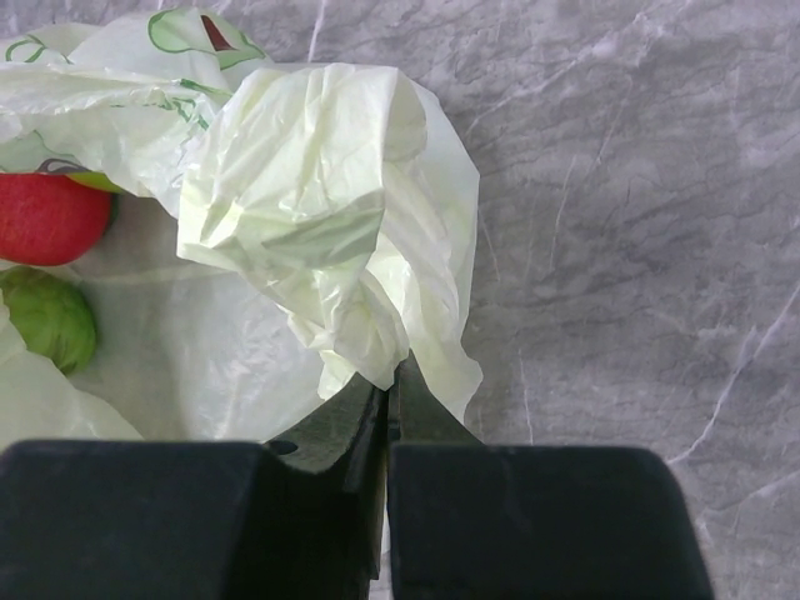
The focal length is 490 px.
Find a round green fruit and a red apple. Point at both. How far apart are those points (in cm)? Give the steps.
Round green fruit: pixel (50, 319), depth ≈ 27.3 cm
Red apple: pixel (46, 219), depth ≈ 26.0 cm
Gap across the image ≈ 5.5 cm
Depth gap = 27.3 - 26.0 = 1.3 cm
Total distance = √(gap across the image² + depth gap²) = √(5.5² + 1.3²) = 5.7 cm
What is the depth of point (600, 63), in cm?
19.9
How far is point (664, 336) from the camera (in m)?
0.201
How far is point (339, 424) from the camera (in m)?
0.087
